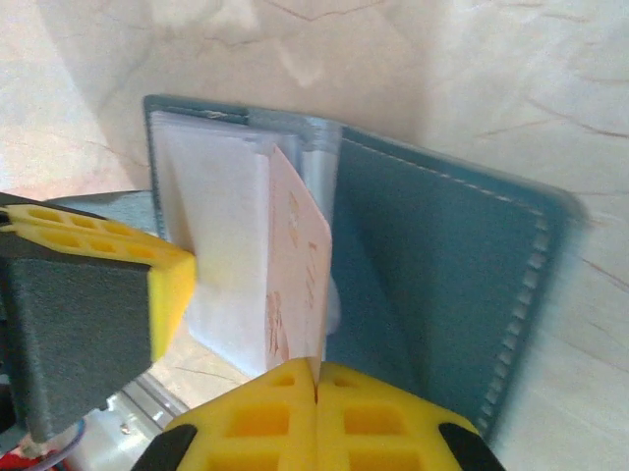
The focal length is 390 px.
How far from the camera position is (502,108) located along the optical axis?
7.9cm

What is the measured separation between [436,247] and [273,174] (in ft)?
0.158

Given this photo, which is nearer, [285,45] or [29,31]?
[285,45]

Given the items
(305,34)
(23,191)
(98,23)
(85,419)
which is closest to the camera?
(305,34)

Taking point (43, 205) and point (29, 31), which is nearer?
point (43, 205)

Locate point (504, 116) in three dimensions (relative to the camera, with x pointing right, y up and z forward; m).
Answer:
(0.040, 0.025, 0.079)

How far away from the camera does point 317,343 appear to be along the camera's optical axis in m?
0.083

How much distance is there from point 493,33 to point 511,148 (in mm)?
23

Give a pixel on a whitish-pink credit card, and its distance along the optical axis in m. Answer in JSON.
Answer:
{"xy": [296, 266], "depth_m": 0.097}

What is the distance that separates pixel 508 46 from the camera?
7.5cm

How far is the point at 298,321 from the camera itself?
99mm

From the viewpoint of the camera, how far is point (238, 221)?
12.5 cm

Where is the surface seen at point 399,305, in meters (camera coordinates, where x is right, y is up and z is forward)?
(0.025, -0.019, 0.108)

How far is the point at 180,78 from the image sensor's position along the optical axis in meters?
0.140

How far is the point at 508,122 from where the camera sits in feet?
0.260

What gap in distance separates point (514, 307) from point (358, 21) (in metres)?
0.077

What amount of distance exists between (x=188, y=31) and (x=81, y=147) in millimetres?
119

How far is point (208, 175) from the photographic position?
0.127m
